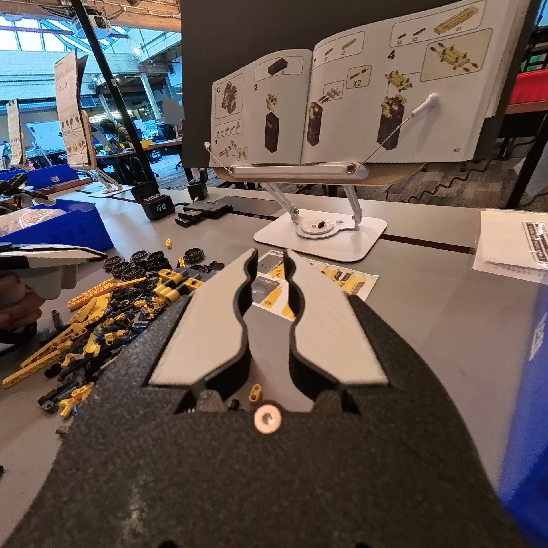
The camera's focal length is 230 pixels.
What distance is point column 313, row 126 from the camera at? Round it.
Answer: The estimated depth of point column 313, row 126 from the camera is 28 centimeters.
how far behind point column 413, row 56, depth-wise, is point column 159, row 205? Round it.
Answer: The extra depth of point column 159, row 205 over point column 413, row 56 is 43 centimeters.
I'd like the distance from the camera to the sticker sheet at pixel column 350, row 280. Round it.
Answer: The scene depth at the sticker sheet at pixel column 350, row 280 is 32 centimeters.
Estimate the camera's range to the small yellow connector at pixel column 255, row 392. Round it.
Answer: In camera coordinates, the small yellow connector at pixel column 255, row 392 has a depth of 21 centimeters.
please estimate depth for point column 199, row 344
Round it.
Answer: The camera is separated from point column 199, row 344 by 7 centimeters.
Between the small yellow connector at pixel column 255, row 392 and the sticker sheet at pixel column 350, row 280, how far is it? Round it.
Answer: The distance separating the sticker sheet at pixel column 350, row 280 and the small yellow connector at pixel column 255, row 392 is roughly 20 centimeters.
